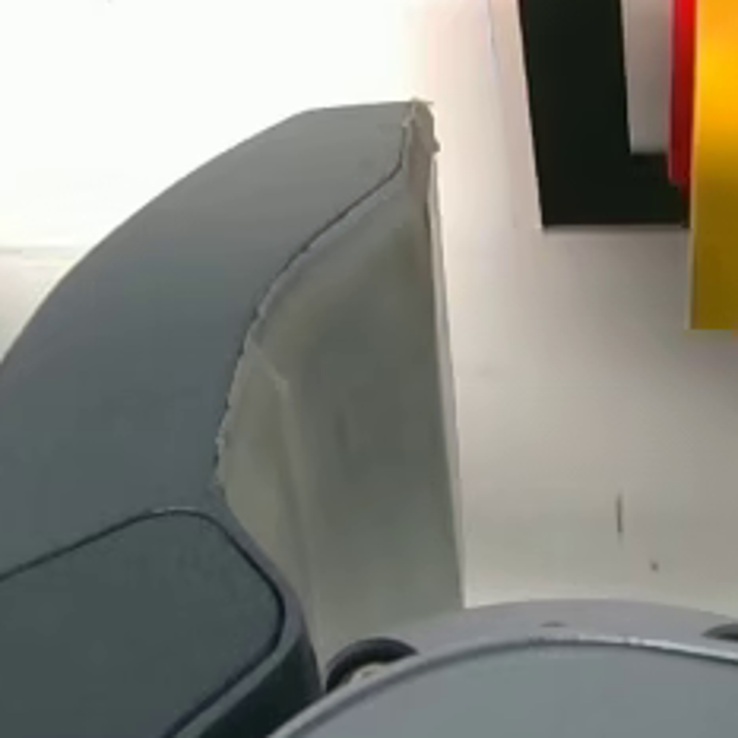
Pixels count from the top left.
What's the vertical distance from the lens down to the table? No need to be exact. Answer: It's 202 mm up.
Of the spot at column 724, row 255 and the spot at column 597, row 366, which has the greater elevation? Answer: It's the spot at column 724, row 255.
